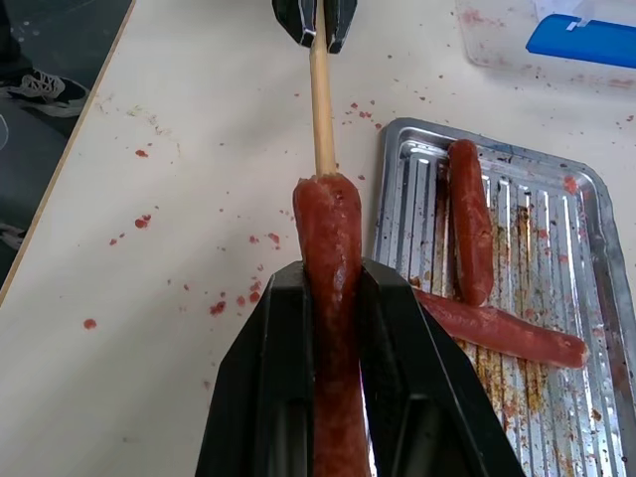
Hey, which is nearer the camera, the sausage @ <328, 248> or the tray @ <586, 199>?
The sausage.
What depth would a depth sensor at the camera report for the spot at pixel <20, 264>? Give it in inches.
6.5 inches.
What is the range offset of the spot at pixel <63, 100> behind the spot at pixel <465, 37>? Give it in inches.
28.0 inches.
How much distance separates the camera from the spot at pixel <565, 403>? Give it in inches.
7.3 inches.
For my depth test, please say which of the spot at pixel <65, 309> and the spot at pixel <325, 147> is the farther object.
The spot at pixel <65, 309>.
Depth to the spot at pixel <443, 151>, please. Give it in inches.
9.0 inches.
